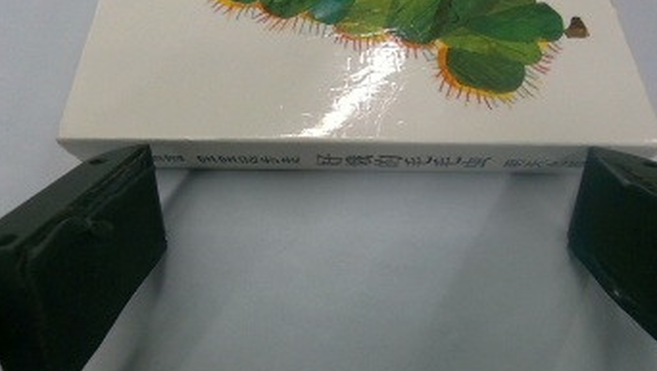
**Question:** Who's farther from the camera here, the spot at (627, 20) or the spot at (70, 135)?
**Answer:** The spot at (627, 20) is further away.

**Question:** From this vantage point, how far off is the book at (365, 52)? Report lengths in metres. A rough figure will do.
**Answer:** It's roughly 0.10 meters from the lens.

**Question:** I'd like the distance from the camera to the spot at (168, 191). Report lengths in metres. A rough figure will do.
**Answer:** It's about 0.10 meters away.

**Question:** What is the direct line distance between the book at (365, 52) and the spot at (145, 79)? Report lengths in metres. A rough figure will do.
**Answer:** 0.05 meters or so.

**Question:** Give the depth of the spot at (360, 327) relative to the camera. Report lengths in metres. A rough figure will do.
**Answer:** Depth: 0.09 meters.

**Question:** camera to the spot at (145, 79) distance pls
Report lengths in metres. A rough figure will do.
**Answer:** About 0.09 meters.

**Question:** From this vantage point, how far off is the spot at (421, 123)? Report lengths in metres. A rough figure will do.
**Answer:** Its depth is about 0.09 meters.

